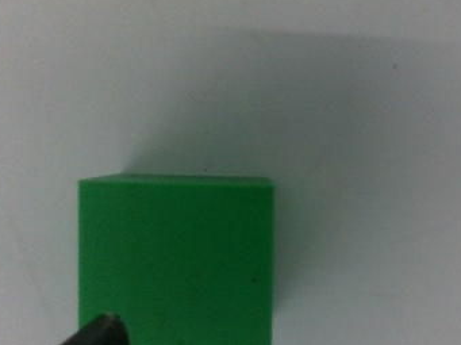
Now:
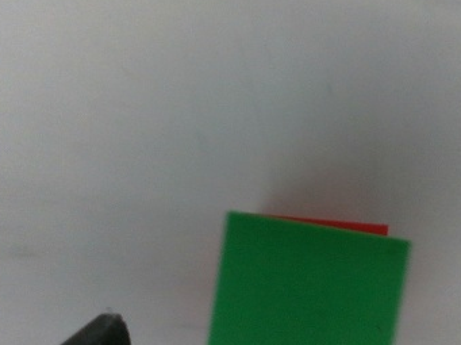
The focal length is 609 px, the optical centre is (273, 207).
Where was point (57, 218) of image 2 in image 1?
out of view
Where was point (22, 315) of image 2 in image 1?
out of view
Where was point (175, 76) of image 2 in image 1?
out of view
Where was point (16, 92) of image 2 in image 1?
out of view
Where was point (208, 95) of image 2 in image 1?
out of view
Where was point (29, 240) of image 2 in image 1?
out of view
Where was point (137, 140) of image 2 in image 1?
out of view
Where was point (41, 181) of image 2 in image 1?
out of view
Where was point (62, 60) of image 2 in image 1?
out of view
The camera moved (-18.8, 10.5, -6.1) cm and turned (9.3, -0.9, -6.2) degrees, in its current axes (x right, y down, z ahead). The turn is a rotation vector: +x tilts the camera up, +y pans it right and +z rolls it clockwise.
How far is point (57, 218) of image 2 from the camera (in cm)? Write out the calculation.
Same point in image 1: out of view, so can't triangulate
Estimated depth ≈ 24.3 cm
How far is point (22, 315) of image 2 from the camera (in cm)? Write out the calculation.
Same point in image 1: out of view, so can't triangulate
Estimated depth ≈ 24.1 cm
